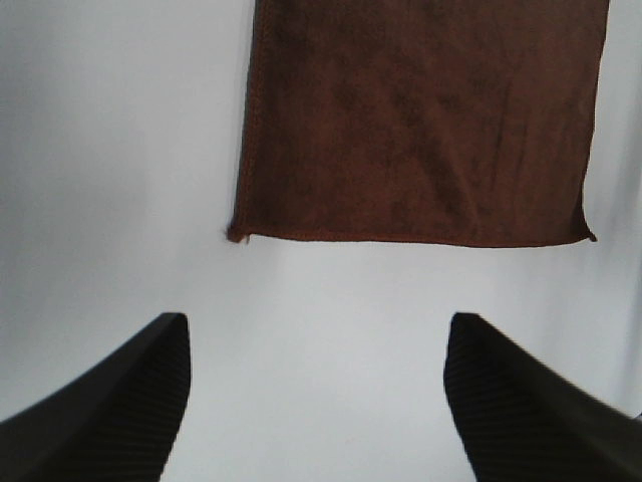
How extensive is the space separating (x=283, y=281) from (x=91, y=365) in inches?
3.12

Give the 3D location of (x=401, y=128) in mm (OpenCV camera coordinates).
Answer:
(42, -46, 249)

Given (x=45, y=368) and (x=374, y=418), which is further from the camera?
(x=374, y=418)

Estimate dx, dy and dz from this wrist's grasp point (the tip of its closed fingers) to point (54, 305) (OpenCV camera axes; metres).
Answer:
(-0.081, -0.005, 0.032)

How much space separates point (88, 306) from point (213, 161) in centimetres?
6.5

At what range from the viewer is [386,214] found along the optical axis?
0.822 ft

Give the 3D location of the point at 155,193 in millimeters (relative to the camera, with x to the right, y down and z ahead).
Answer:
(-56, -9, 170)

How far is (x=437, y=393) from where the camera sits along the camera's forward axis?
305 mm

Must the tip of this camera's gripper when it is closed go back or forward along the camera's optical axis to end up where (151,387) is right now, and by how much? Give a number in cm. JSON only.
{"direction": "back", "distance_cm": 2.6}

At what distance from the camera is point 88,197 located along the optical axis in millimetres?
156

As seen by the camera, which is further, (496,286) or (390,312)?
(496,286)

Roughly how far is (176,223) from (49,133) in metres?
0.05

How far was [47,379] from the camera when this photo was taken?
0.504ft

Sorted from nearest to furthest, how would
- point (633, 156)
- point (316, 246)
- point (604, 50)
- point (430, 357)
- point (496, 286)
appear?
point (316, 246)
point (430, 357)
point (496, 286)
point (604, 50)
point (633, 156)

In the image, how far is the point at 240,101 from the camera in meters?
0.19

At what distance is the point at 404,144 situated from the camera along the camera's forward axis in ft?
0.83

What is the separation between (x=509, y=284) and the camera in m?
0.35

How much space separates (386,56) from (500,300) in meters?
0.20

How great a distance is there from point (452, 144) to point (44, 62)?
0.676 feet

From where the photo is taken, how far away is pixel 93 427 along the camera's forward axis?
72 millimetres

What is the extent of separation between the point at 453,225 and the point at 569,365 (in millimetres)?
249

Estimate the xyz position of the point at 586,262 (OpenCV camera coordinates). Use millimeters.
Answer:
(237, 39, 444)

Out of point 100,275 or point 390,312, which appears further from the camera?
point 390,312

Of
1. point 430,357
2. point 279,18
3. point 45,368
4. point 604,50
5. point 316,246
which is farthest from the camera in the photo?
point 604,50

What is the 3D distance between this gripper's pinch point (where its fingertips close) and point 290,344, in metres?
0.10

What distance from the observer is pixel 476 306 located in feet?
1.06

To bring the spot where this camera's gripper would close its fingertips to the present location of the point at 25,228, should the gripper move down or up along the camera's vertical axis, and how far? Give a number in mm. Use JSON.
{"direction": "up", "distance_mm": 29}
